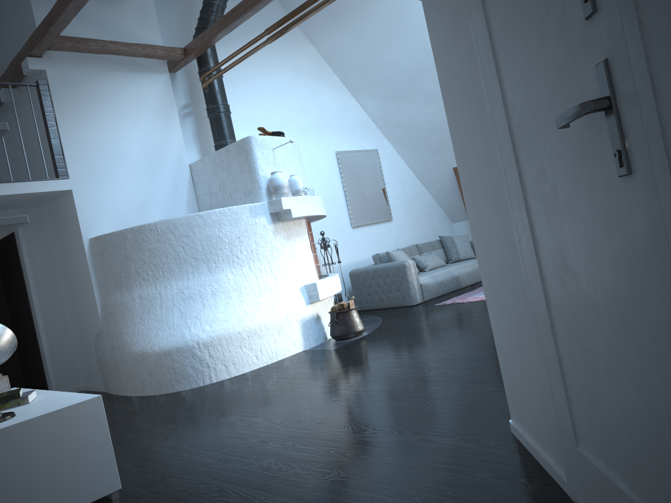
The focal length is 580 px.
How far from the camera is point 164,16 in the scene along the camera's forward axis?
23.5 ft

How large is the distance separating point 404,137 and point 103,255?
17.9ft

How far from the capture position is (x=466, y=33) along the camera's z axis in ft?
6.52

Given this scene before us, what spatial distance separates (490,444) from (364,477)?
56cm

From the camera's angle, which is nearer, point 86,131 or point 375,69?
point 86,131

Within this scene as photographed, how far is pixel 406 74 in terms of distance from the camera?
8.62 meters

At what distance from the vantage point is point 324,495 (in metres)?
2.34

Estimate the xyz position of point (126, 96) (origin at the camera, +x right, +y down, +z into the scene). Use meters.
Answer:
(-2.32, -1.73, 6.47)

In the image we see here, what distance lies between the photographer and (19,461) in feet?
8.40

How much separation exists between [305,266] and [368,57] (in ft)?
12.9

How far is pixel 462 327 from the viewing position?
5355 mm

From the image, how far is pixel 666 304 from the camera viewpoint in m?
1.03

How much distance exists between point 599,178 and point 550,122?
0.26m

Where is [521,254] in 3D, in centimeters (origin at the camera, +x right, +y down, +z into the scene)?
(60, 1, 187)

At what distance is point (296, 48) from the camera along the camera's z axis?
8661 mm

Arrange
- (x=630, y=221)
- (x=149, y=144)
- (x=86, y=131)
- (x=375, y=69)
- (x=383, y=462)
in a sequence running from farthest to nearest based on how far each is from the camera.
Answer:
(x=375, y=69)
(x=149, y=144)
(x=86, y=131)
(x=383, y=462)
(x=630, y=221)

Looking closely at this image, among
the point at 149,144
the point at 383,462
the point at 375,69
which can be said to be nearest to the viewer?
the point at 383,462

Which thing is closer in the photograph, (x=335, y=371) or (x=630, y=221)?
(x=630, y=221)

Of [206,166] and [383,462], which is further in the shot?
[206,166]

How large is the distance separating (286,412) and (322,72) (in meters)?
6.47

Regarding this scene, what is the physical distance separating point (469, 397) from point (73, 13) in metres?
4.66

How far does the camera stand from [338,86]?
30.1ft

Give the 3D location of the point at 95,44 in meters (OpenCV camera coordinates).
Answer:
(-2.48, -2.15, 6.01)
